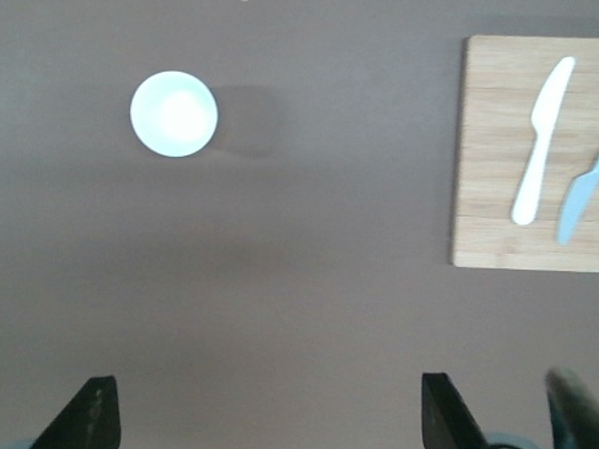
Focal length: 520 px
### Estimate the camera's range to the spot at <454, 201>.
Its depth is about 53.9 cm.

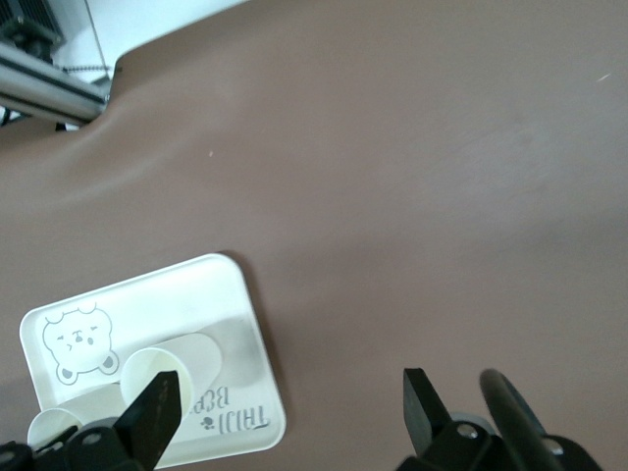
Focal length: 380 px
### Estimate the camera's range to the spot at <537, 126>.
Its depth is about 34.9 cm.

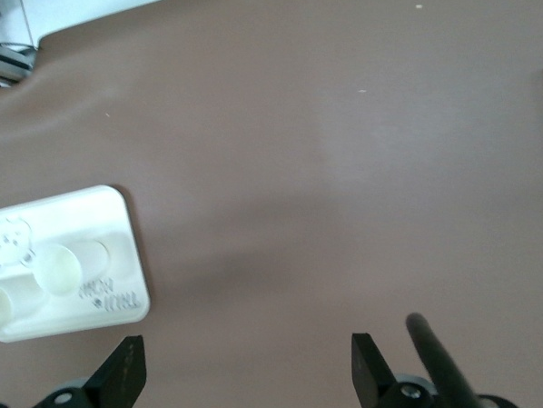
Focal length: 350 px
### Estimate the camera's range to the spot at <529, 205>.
Its depth is about 46.4 cm.

